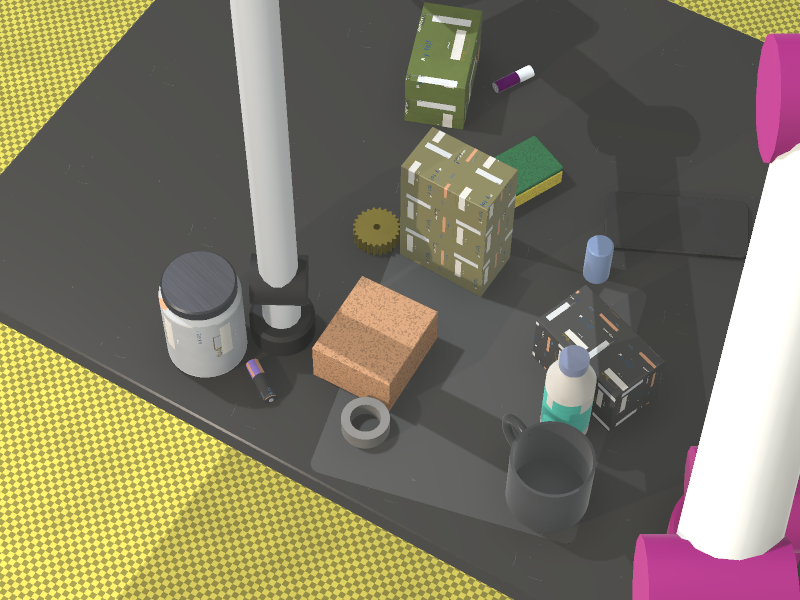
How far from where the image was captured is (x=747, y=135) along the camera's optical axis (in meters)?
2.19

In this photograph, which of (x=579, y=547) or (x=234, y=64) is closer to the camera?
(x=579, y=547)

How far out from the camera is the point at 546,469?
195.1cm

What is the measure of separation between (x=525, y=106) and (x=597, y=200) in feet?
0.51

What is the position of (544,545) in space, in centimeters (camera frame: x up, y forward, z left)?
(-24.6, 190.9, -14.5)

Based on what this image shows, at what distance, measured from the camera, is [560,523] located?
190.1 centimetres

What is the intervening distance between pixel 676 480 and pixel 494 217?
1.075 ft

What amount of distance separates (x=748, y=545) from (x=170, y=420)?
1.45 metres

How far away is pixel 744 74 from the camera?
7.361ft

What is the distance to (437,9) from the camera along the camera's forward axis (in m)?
2.20

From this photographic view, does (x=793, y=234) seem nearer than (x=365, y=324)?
Yes

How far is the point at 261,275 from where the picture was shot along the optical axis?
6.346 ft

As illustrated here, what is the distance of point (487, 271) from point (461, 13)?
33.5 centimetres

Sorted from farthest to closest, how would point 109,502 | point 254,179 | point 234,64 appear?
1. point 109,502
2. point 234,64
3. point 254,179

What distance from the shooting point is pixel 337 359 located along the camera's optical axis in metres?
1.96

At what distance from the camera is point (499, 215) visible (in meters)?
1.98

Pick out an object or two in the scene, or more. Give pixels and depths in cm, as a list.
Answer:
- box (375, 342): 197.3 cm
- battery (261, 381): 199.4 cm

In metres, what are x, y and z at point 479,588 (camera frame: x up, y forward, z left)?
(-0.390, 2.580, -0.108)
